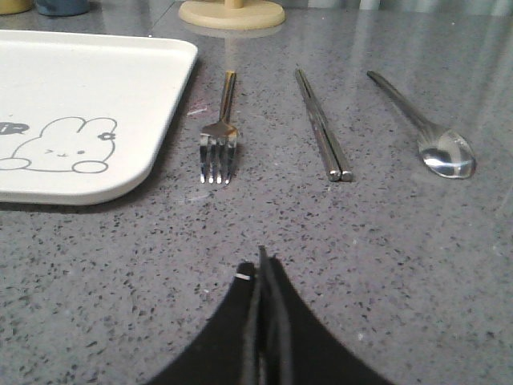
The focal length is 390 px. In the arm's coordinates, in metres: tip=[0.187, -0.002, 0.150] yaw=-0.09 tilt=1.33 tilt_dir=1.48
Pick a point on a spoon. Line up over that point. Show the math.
Spoon: pixel (433, 136)
Going straight down, the gripper lands at: (264, 374)
Gap right in the image: about 0.122 m
Gap up in the image: about 0.173 m
Image right, in the arm's axes = (cos(yaw), sin(yaw)) = (cos(-0.09), sin(-0.09)) = (0.996, -0.090)
Image up, in the arm's axes = (-sin(yaw), cos(yaw)) = (0.090, 0.996)
Move = gap right * image right + gap up * image up = 0.122 * (0.996, -0.090) + 0.173 * (0.090, 0.996) = (0.137, 0.161) m
New position = tip + move = (0.187, -0.002) + (0.137, 0.161) = (0.324, 0.159) m
Length of the move = sqrt(0.137^2 + 0.161^2) = 0.211 m
Lined up already (within 0.02 m)? 0.211 >= 0.02, so no
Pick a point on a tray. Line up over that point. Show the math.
Tray: pixel (81, 112)
Going straight down, the gripper lands at: (264, 374)
Gap right in the image: about -0.133 m
Gap up in the image: about 0.196 m
Image right, in the arm's axes = (cos(yaw), sin(yaw)) = (cos(-0.09), sin(-0.09)) = (0.996, -0.090)
Image up, in the arm's axes = (-sin(yaw), cos(yaw)) = (0.090, 0.996)
Move = gap right * image right + gap up * image up = -0.133 * (0.996, -0.090) + 0.196 * (0.090, 0.996) = (-0.115, 0.207) m
New position = tip + move = (0.187, -0.002) + (-0.115, 0.207) = (0.072, 0.205) m
Length of the move = sqrt((-0.115)^2 + 0.207^2) = 0.237 m
Lined up already (within 0.02 m)? 0.237 >= 0.02, so no
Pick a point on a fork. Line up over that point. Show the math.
Fork: pixel (218, 136)
Going straight down, the gripper lands at: (264, 374)
Gap right in the image: about -0.025 m
Gap up in the image: about 0.135 m
Image right, in the arm's axes = (cos(yaw), sin(yaw)) = (cos(-0.09), sin(-0.09)) = (0.996, -0.090)
Image up, in the arm's axes = (-sin(yaw), cos(yaw)) = (0.090, 0.996)
Move = gap right * image right + gap up * image up = -0.025 * (0.996, -0.090) + 0.135 * (0.090, 0.996) = (-0.013, 0.137) m
New position = tip + move = (0.187, -0.002) + (-0.013, 0.137) = (0.174, 0.135) m
Length of the move = sqrt((-0.013)^2 + 0.137^2) = 0.138 m
Lined up already (within 0.02 m)? 0.138 >= 0.02, so no
